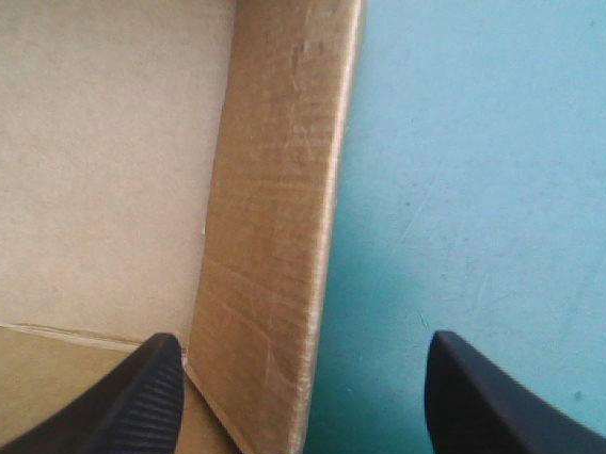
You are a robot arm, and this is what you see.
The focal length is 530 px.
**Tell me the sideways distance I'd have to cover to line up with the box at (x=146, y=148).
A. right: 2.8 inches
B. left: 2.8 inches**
B

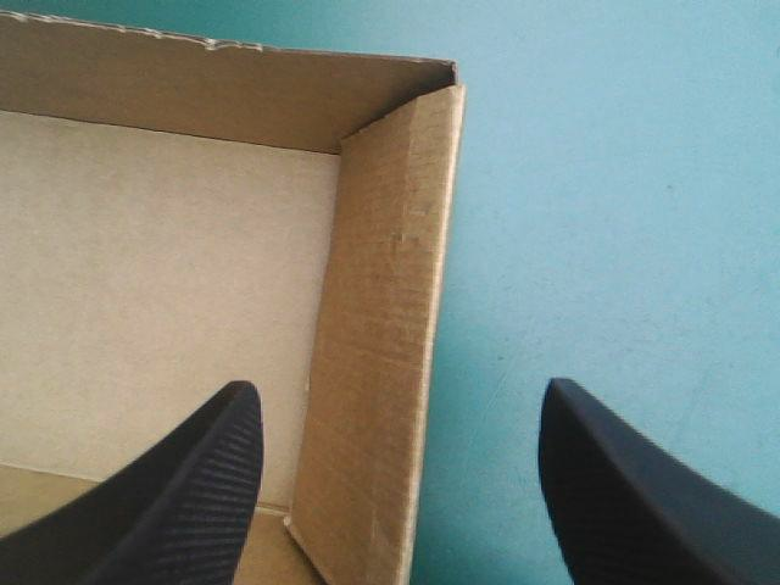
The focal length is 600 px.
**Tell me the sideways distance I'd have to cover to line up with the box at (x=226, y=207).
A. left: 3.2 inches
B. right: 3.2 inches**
A

